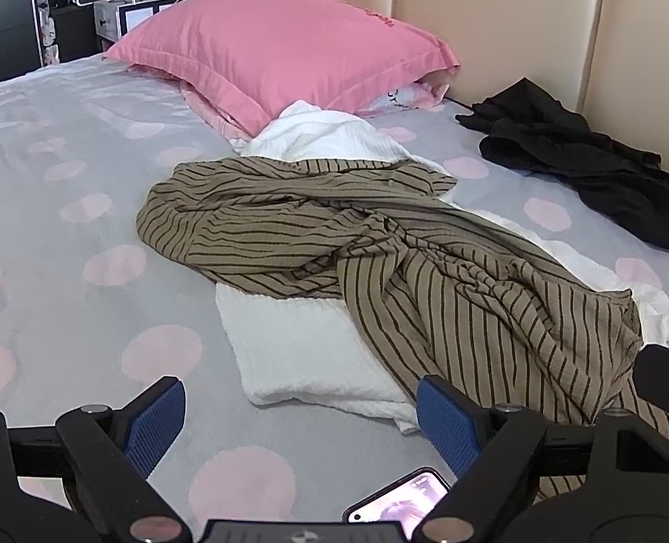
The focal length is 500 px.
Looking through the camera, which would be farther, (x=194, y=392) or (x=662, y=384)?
(x=194, y=392)

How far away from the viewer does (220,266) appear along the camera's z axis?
18.03 inches

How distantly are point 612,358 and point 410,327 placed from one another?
0.548 ft

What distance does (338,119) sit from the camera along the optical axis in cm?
67.7

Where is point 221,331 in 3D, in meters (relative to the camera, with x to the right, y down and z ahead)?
(-0.097, 0.052, 0.418)

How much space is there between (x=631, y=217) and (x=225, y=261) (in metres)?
0.518

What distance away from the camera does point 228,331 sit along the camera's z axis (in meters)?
0.411

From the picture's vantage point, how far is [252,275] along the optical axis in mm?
447

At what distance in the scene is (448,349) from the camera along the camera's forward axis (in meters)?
0.368

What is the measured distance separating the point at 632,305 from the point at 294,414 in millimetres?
312

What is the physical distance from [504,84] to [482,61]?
63mm

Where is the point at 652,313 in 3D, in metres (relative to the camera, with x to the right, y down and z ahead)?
(0.289, 0.038, 0.384)

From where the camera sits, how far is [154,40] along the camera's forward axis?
997 millimetres

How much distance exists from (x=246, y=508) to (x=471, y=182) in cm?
53.1

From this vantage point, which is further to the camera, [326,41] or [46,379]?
[326,41]

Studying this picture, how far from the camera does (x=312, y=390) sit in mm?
353

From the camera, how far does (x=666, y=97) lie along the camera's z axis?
60.2cm

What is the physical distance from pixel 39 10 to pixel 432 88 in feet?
7.185

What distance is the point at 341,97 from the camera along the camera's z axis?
0.792 meters

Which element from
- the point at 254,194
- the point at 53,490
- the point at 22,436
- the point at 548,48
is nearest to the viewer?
the point at 22,436

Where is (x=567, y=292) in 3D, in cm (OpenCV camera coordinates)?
(18.9, 1.7, 37.2)

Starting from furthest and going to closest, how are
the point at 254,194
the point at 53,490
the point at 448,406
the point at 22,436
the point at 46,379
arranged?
the point at 254,194
the point at 46,379
the point at 53,490
the point at 448,406
the point at 22,436

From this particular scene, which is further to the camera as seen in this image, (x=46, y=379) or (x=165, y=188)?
(x=165, y=188)
